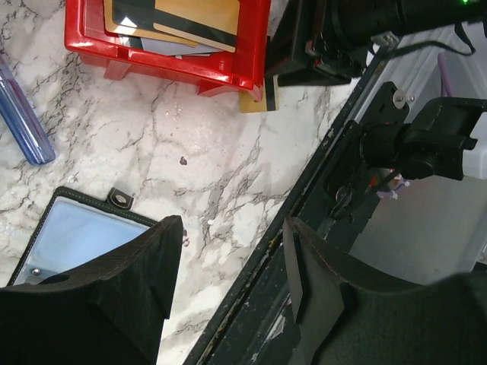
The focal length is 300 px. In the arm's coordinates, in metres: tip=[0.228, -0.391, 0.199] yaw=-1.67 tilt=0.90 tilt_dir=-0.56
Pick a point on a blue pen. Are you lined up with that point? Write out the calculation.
Blue pen: at (16, 110)
Where the gripper would land if lowered vertically: (154, 189)
Error right in the image ≈ -0.108 m
Error up in the image ≈ 0.070 m
Image right, in the arm's axes = (cos(yaw), sin(yaw)) = (cos(-1.67), sin(-1.67)) = (-0.099, -0.995)
Image up, in the arm's axes = (-sin(yaw), cos(yaw)) = (0.995, -0.099)
Move = error right × image right + error up × image up = -0.108 × (-0.099, -0.995) + 0.070 × (0.995, -0.099) = (0.080, 0.101) m
Target = tip + move = (0.228, -0.391) + (0.080, 0.101) = (0.308, -0.290) m
Distance to move = √(0.080² + 0.101²) = 0.129 m
Lined up (within 0.02 m)? 0.129 ≥ 0.02, so no
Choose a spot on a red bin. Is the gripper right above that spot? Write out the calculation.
Red bin: at (221, 72)
Where the gripper would land if lowered vertically: (154, 189)
Error right in the image ≈ 0.040 m
Error up in the image ≈ 0.102 m
Image right, in the arm's axes = (cos(yaw), sin(yaw)) = (cos(-1.67), sin(-1.67)) = (-0.099, -0.995)
Image up, in the arm's axes = (-sin(yaw), cos(yaw)) = (0.995, -0.099)
Move = error right × image right + error up × image up = 0.040 × (-0.099, -0.995) + 0.102 × (0.995, -0.099) = (0.098, -0.050) m
Target = tip + move = (0.228, -0.391) + (0.098, -0.050) = (0.326, -0.441) m
Distance to move = √(0.098² + (-0.050)²) = 0.110 m
Lined up (within 0.02 m)? 0.110 ≥ 0.02, so no
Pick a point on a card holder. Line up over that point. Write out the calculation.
Card holder: at (80, 227)
Where the gripper would land if lowered vertically: (154, 189)
Error right in the image ≈ -0.068 m
Error up in the image ≈ -0.031 m
Image right, in the arm's axes = (cos(yaw), sin(yaw)) = (cos(-1.67), sin(-1.67)) = (-0.099, -0.995)
Image up, in the arm's axes = (-sin(yaw), cos(yaw)) = (0.995, -0.099)
Move = error right × image right + error up × image up = -0.068 × (-0.099, -0.995) + (-0.031) × (0.995, -0.099) = (-0.024, 0.071) m
Target = tip + move = (0.228, -0.391) + (-0.024, 0.071) = (0.204, -0.320) m
Distance to move = √((-0.024)² + 0.071²) = 0.075 m
Lined up before moving (within 0.02 m)? 0.075 ≥ 0.02, so no
